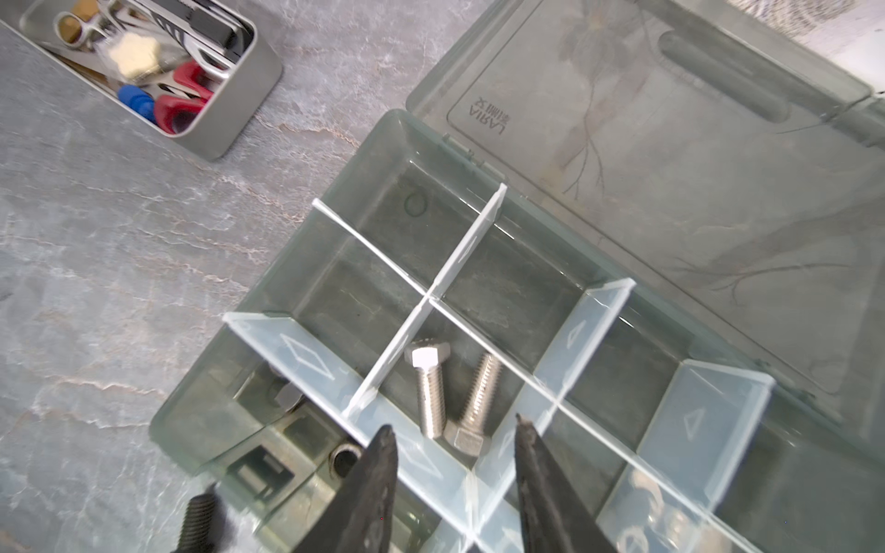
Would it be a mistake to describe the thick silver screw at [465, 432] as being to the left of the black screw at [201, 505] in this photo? yes
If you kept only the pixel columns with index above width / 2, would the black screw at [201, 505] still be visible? no
